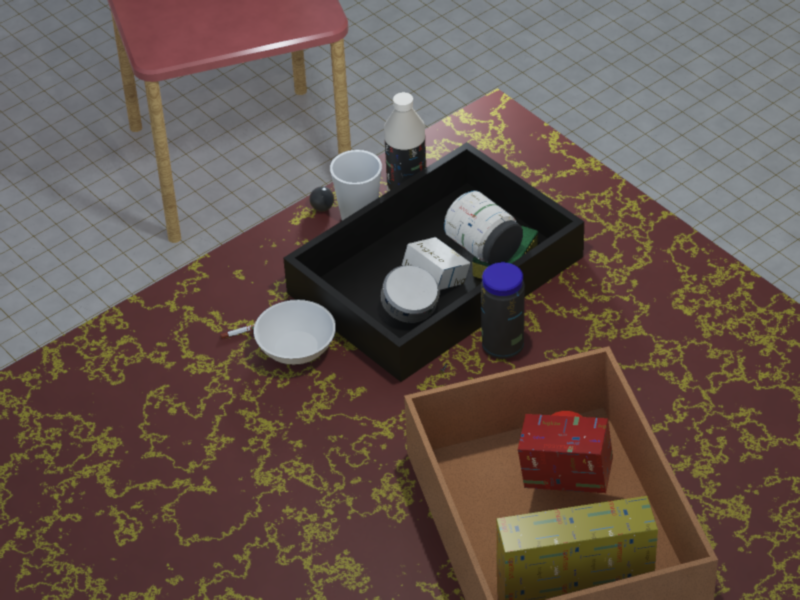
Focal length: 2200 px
As the crow flies, the jar at pixel (502, 310) to the spot at pixel (664, 147) is 1.70 m.
From the look of it, the bowl at pixel (294, 331) is 3.29 m from the camera.
The vector from the box at pixel (438, 262) to the bottle at pixel (404, 142) has a length of 0.22 m.
Seen from the camera, the bottle at pixel (404, 142) lies at a depth of 3.40 m.
